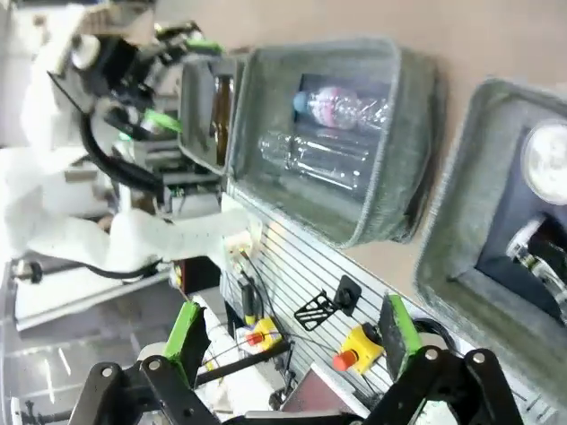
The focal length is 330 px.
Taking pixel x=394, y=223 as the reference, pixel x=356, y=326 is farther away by 33.4 centimeters.
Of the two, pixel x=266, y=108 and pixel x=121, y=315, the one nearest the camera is pixel x=266, y=108.
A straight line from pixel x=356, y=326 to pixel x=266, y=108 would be 48.0 centimeters long.
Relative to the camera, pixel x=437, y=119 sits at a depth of 31.7 centimeters.
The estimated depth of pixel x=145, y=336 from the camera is 319.3 centimeters.
